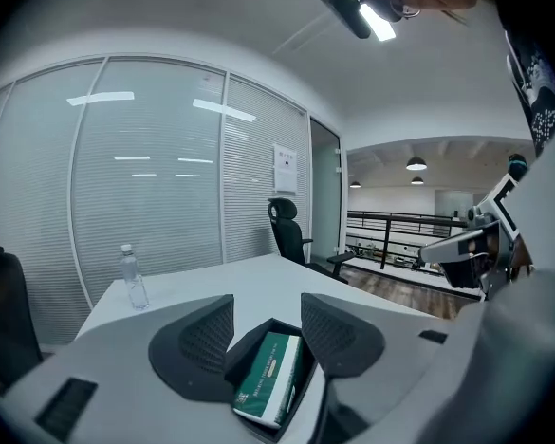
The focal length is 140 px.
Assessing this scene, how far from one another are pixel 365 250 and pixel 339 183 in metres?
1.460

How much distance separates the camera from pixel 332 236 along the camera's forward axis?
240.7 centimetres

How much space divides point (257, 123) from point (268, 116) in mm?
180

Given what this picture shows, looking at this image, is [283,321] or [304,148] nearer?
[283,321]

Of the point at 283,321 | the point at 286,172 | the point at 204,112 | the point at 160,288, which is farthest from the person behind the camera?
the point at 286,172

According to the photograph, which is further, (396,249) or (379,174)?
(379,174)

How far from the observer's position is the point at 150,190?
2.353ft

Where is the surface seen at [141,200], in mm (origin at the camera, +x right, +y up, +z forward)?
(-857, 146, 686)

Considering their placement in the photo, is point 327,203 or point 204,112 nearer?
point 204,112

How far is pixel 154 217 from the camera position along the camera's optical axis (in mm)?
744

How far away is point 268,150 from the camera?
1300 millimetres

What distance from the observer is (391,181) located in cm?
323.4

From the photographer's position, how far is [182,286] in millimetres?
509

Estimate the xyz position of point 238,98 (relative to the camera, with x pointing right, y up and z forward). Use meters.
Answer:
(-0.331, 1.133, 1.046)

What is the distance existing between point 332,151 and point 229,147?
1916 millimetres

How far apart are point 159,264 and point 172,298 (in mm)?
533

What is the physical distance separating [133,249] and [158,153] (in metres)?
0.665

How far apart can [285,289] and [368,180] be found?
4.358m

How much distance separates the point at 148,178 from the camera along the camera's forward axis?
70.2cm

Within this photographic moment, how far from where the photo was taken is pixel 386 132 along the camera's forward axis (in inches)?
71.99

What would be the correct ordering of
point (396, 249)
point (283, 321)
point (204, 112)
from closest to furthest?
point (283, 321), point (204, 112), point (396, 249)

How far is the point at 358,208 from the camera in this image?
4.001 metres

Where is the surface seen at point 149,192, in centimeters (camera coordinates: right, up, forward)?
(-81.8, 20.2, 71.4)
